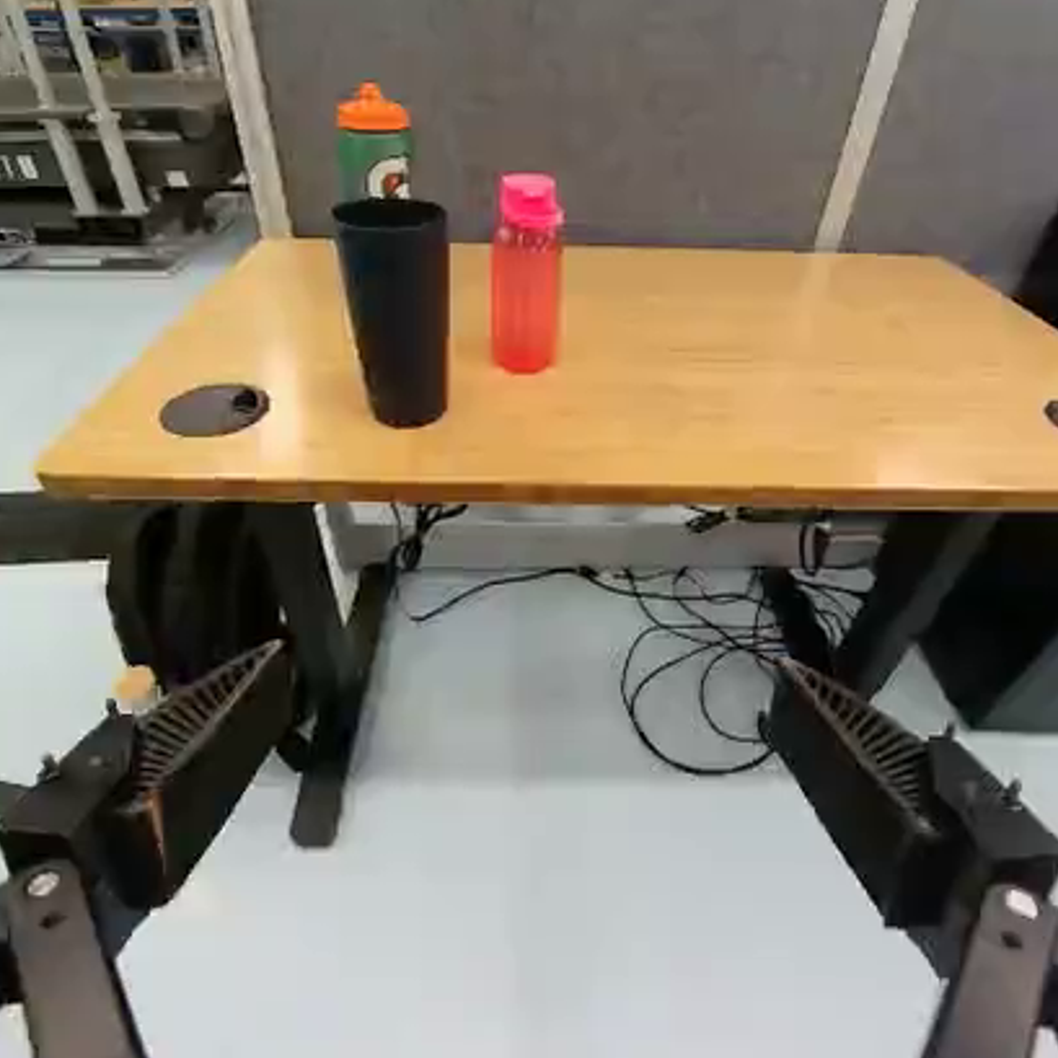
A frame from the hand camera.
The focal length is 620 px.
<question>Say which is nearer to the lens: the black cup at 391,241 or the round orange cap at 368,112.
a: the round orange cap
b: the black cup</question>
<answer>b</answer>
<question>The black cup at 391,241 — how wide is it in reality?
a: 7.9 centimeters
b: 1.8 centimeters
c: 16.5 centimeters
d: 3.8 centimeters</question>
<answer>a</answer>
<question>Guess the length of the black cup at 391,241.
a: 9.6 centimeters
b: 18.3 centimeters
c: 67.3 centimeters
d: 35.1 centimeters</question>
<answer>b</answer>
